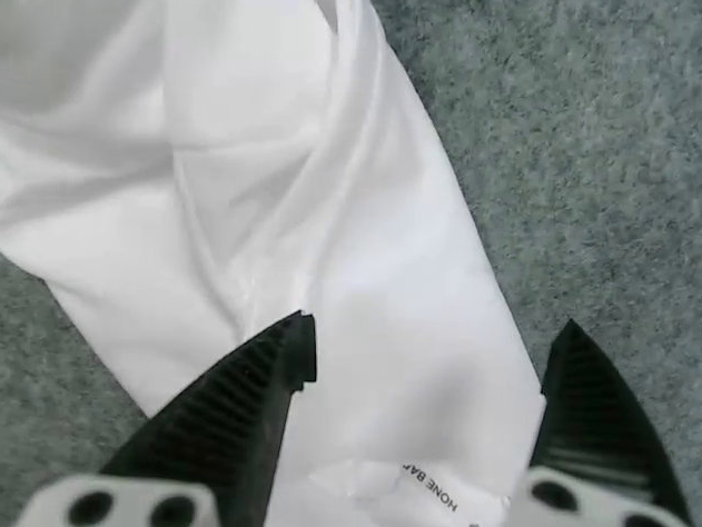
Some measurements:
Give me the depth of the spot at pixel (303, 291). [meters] 0.153 m
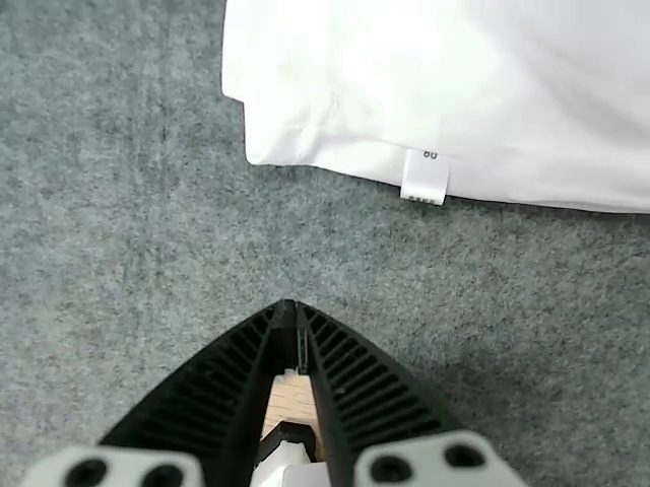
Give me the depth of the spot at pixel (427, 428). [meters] 0.083 m
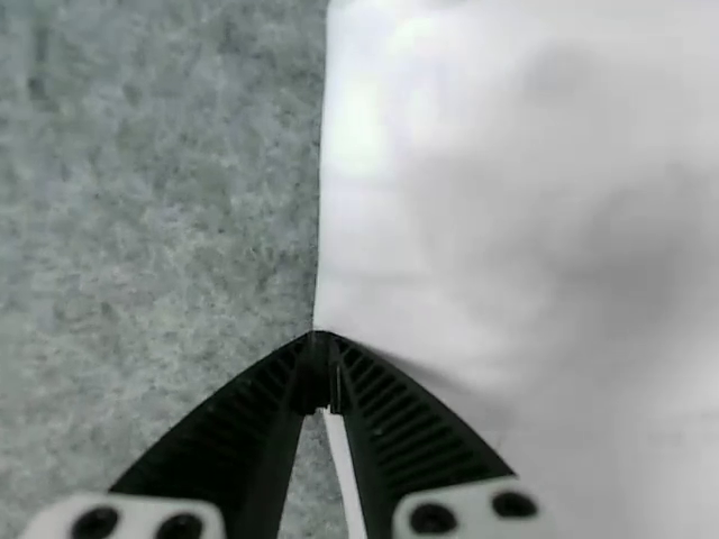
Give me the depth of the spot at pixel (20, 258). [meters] 0.116 m
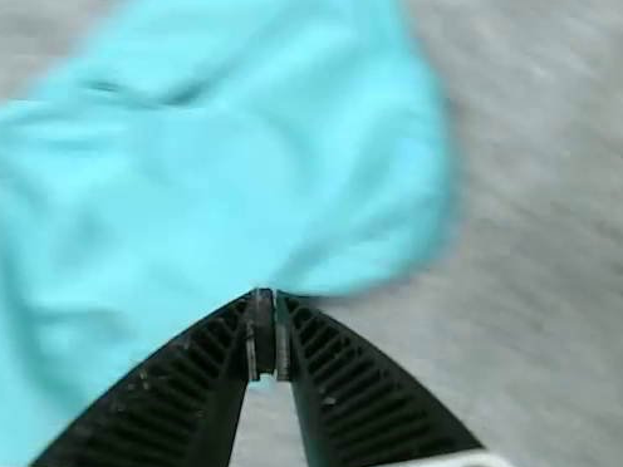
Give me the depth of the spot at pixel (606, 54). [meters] 0.248 m
